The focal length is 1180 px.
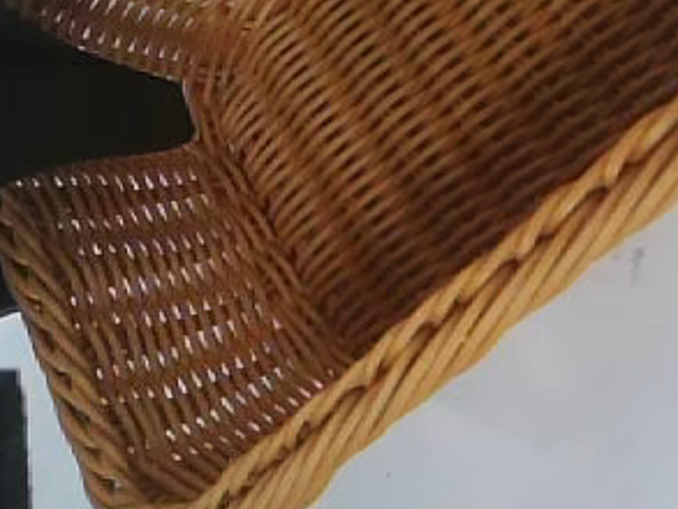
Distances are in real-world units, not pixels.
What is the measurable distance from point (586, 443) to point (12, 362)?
24.8cm

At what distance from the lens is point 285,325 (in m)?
0.361

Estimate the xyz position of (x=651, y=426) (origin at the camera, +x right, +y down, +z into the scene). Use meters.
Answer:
(0.083, 0.046, 0.314)

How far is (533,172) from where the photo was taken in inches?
12.73

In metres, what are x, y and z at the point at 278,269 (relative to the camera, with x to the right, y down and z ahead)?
(-0.019, 0.005, 0.372)

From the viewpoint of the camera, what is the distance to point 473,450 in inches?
13.71

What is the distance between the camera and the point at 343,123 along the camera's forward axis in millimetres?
368

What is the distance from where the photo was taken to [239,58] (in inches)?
15.42

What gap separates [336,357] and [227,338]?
3.3cm

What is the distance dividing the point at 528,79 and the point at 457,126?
0.087ft

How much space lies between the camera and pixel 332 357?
1.166 ft

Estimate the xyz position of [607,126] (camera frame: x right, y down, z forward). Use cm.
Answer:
(7.1, -3.4, 30.9)

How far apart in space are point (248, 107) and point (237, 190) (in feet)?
0.094

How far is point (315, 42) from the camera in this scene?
377 millimetres

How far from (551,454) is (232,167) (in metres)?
0.138

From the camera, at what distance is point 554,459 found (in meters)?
0.332

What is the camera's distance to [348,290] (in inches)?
14.16

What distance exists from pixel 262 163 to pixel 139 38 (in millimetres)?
55
